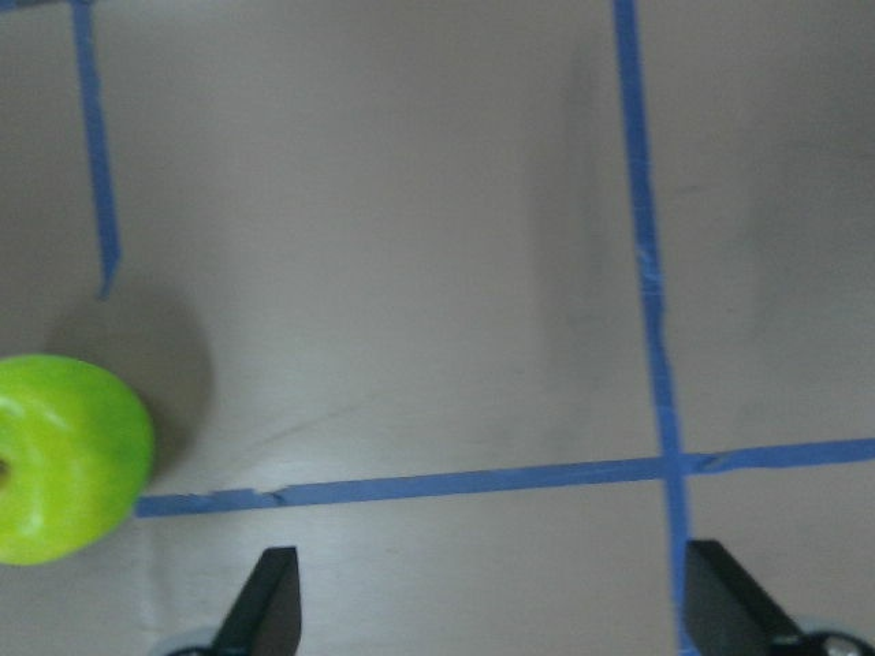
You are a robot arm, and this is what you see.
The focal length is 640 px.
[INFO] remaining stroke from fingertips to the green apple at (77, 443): 8.0 centimetres
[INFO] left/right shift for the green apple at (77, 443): 14.9 centimetres to the left
